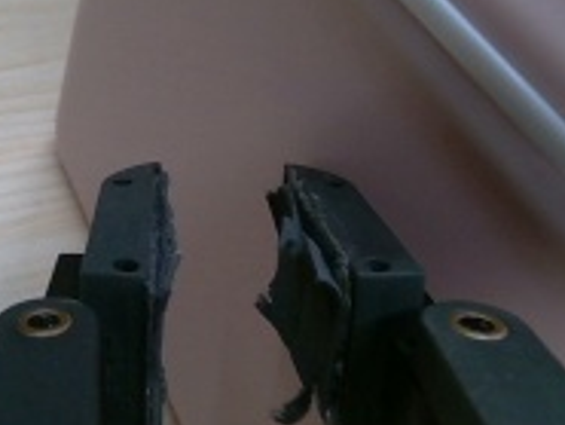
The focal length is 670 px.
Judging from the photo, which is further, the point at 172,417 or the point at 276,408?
the point at 172,417

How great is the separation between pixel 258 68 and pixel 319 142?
16mm

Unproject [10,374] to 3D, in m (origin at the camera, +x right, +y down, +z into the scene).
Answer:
(-0.026, 0.016, 0.060)

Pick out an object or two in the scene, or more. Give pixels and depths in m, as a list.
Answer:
- box wall (374,53): 0.086 m

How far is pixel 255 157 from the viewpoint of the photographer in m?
0.111

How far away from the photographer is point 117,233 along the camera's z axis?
0.273 feet

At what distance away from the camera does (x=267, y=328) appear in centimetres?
11.6

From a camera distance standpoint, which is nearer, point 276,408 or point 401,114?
point 401,114

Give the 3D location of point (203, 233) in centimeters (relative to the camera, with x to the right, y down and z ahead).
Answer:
(-1.6, 0.4, 13.4)

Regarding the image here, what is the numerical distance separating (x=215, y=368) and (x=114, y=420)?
6.9cm

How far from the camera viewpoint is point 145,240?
8.2 cm

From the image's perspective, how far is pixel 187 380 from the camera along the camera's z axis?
0.161 metres

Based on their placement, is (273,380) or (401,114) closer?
(401,114)

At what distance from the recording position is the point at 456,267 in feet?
0.288

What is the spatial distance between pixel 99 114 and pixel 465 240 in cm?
11.2

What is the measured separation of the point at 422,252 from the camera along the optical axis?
0.091 meters

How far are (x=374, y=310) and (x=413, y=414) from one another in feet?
0.039

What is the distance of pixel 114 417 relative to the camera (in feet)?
0.248
